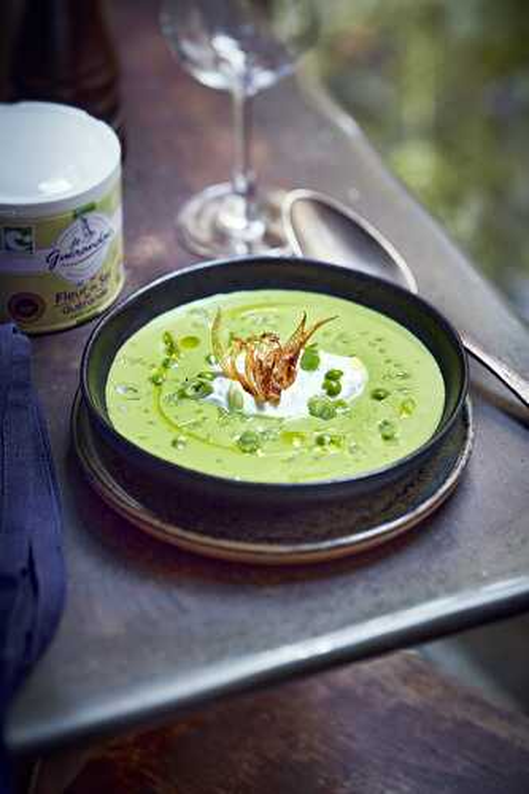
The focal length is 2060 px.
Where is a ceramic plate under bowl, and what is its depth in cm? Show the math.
Location: (272, 523)
Edge pixels: (91, 485), (437, 507)
Size in pixels = √((437 - 91)² + (507 - 485)²) = 347 px
Real size ≈ 15.4 cm
Depth = focal length × real size / size in pixels = 2060 × 15.4 / 347 = 91.4 cm
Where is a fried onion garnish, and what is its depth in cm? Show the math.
Location: (262, 359)
Edge pixels: (220, 366), (335, 318)
Size in pixels = √((335 - 220)² + (366 - 318)²) = 125 px
Real size ≈ 5.9 cm
Depth = focal length × real size / size in pixels = 2060 × 5.9 / 125 = 97.2 cm
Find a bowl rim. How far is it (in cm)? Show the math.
Location: (258, 483)
Edge pixels: (80, 381), (467, 388)
Size in pixels = √((467 - 80)² + (388 - 381)²) = 387 px
Real size ≈ 16.8 cm
Depth = focal length × real size / size in pixels = 2060 × 16.8 / 387 = 89.4 cm
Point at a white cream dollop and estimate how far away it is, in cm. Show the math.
Location: (297, 388)
Edge pixels: (205, 400), (366, 375)
Size in pixels = √((366 - 205)² + (400 - 375)²) = 163 px
Real size ≈ 7.7 cm
Depth = focal length × real size / size in pixels = 2060 × 7.7 / 163 = 97.3 cm
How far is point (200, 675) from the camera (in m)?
0.86
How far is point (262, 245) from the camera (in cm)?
116.8
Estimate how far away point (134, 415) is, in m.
0.95
